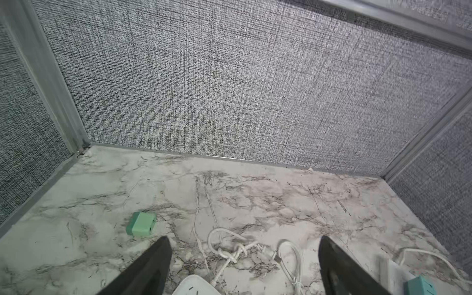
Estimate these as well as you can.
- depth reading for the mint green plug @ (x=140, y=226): 33.9 cm.
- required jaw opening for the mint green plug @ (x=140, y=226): 4.8 cm.
